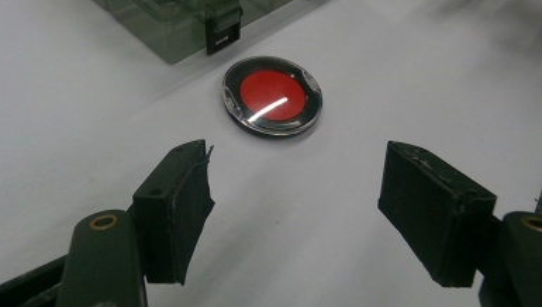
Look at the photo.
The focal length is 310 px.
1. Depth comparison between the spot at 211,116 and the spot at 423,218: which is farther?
The spot at 211,116
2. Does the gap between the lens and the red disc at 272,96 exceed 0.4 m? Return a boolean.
False
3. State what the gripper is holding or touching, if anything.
The gripper's jaws are open and holding nothing.
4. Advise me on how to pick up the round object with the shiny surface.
Grip it gently by its rim.
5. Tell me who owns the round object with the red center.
Can't tell from the photo.
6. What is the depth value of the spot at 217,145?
About 0.168 m
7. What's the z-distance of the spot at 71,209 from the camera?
About 0.136 m
